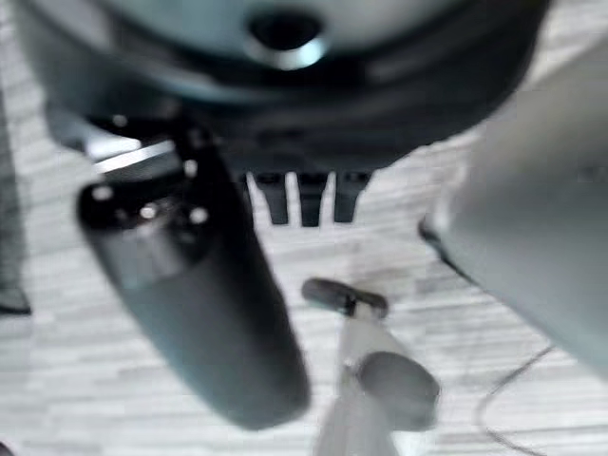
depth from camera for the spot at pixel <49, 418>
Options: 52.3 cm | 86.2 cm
86.2 cm
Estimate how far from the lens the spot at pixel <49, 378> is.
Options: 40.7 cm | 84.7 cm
84.7 cm
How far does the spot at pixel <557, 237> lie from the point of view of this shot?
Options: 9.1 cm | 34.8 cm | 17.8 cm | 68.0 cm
17.8 cm
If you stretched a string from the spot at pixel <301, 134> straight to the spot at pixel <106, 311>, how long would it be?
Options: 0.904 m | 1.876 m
0.904 m
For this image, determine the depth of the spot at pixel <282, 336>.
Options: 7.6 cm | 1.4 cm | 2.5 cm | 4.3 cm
7.6 cm
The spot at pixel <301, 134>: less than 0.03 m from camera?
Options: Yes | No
No
